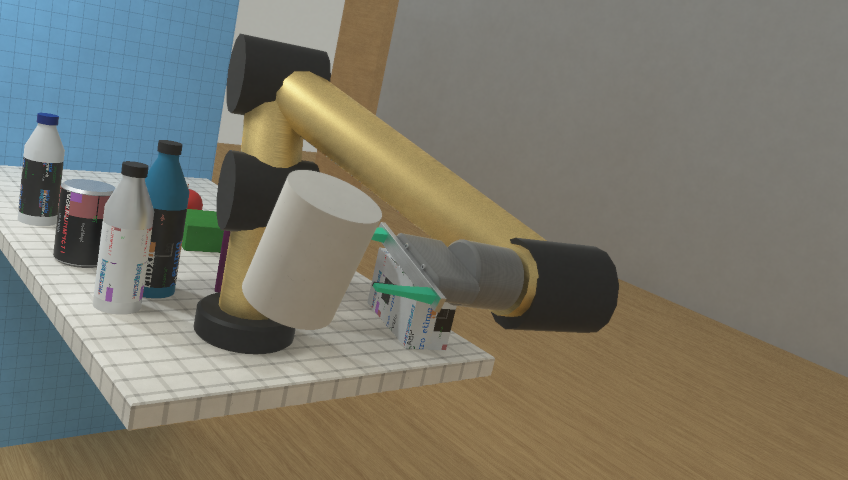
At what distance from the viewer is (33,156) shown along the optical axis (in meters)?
1.177

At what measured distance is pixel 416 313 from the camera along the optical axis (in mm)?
1038

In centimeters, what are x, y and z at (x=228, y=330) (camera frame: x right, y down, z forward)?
(-22.9, 10.6, 91.2)

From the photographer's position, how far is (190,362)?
2.858 ft

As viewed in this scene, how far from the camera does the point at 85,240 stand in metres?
1.064

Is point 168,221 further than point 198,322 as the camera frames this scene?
Yes

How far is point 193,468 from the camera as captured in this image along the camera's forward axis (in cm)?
176.1

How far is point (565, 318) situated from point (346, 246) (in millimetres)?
280

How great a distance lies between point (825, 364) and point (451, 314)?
125.88 inches

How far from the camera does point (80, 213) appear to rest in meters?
1.052

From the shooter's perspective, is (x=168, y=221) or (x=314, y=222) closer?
(x=314, y=222)

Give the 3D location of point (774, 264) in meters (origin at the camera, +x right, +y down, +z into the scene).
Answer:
(1.715, 0.120, 3.805)

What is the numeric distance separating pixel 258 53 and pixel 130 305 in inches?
13.70

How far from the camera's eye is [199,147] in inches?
68.72

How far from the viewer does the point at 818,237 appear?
365.4 centimetres

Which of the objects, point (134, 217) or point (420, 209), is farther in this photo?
point (134, 217)

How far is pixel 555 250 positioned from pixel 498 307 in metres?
0.088

